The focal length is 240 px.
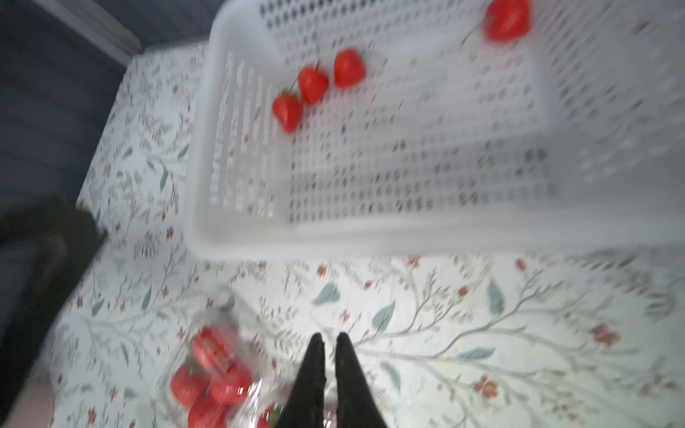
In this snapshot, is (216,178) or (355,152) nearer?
(216,178)

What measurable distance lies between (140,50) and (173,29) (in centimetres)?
11.8

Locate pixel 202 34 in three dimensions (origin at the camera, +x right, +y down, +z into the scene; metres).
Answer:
(-0.258, -0.328, 0.480)

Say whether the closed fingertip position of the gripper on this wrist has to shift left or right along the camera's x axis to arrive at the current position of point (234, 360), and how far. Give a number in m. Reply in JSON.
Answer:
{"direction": "left", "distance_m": 0.100}

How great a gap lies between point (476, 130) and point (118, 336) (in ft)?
1.724

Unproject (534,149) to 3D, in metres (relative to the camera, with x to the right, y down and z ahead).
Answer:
(0.184, -0.051, 0.217)

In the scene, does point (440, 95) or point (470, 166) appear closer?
point (470, 166)

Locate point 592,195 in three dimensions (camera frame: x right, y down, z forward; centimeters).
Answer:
(21.1, -1.0, 19.4)

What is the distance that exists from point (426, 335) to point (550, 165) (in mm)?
177

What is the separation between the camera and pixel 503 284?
20.5 cm

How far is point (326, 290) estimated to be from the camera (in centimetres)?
25.8

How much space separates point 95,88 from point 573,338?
812 millimetres

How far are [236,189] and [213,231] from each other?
0.049m

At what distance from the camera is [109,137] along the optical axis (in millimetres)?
484

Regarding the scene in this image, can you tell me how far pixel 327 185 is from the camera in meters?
0.286

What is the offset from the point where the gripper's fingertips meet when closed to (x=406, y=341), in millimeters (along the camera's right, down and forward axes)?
(68, 62, 126)

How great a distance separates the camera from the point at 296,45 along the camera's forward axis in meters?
0.273

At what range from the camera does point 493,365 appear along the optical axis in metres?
0.195

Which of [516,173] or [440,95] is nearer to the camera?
[516,173]

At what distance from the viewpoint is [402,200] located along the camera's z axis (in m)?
0.251

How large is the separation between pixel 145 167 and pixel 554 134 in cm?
56.4

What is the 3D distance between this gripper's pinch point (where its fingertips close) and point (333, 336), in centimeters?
16.4

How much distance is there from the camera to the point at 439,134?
0.822ft

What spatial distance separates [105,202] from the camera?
1.432 ft

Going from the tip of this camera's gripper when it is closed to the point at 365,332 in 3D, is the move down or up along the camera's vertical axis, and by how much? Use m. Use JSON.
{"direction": "down", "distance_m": 0.061}
